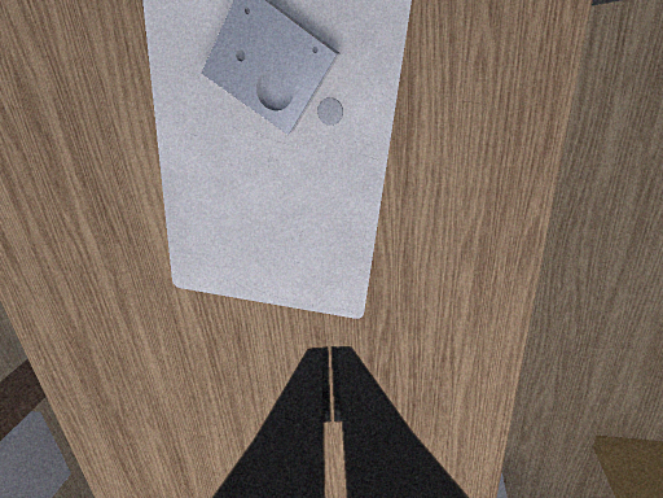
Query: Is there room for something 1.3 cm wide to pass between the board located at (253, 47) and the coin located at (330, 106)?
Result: No
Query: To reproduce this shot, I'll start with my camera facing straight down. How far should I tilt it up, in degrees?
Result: 28
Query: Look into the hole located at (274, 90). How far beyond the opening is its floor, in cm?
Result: 1.1
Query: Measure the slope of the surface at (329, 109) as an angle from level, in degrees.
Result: 0
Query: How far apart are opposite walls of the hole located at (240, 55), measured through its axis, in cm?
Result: 0.9
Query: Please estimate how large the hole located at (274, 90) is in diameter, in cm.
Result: 3.3
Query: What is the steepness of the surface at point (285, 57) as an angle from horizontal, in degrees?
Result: 0
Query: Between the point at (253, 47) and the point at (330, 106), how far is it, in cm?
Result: 8.0
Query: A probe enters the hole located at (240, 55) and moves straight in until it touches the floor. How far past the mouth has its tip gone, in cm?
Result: 0.7
